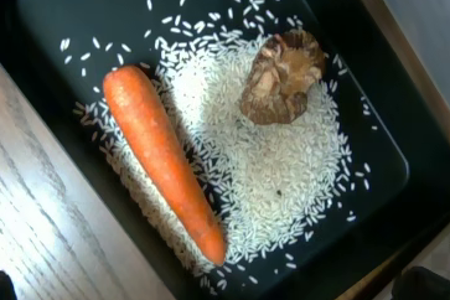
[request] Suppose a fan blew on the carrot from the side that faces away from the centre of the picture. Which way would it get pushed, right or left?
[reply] right
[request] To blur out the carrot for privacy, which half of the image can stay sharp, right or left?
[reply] right
